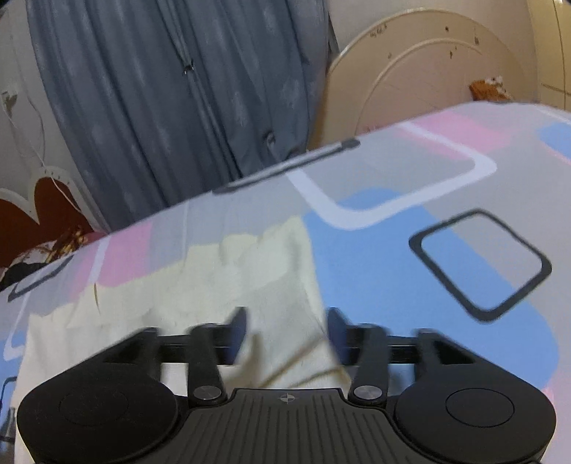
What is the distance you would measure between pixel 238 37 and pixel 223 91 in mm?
250

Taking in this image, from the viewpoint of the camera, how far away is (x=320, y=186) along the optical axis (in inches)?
13.58

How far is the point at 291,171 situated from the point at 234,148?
0.83m

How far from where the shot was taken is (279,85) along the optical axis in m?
1.04

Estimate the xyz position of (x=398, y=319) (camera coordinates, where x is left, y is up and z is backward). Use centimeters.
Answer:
(-7.9, -6.0, -17.2)

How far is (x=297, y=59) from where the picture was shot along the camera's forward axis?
1006 millimetres

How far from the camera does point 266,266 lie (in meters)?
0.25

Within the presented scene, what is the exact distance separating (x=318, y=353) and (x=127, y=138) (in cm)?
121.6

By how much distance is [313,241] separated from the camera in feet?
0.86

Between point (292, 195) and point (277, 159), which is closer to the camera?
point (292, 195)

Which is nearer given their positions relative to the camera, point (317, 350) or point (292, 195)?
point (317, 350)

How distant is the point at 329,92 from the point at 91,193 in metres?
1.24

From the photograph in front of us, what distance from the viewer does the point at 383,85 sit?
1.16m

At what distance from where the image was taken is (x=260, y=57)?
967 mm

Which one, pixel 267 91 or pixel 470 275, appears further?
pixel 267 91

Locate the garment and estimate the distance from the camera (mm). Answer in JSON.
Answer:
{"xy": [199, 287], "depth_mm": 248}

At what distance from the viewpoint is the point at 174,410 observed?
4.6cm

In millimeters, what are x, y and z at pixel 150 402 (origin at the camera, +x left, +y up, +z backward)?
(31, -38, -47)
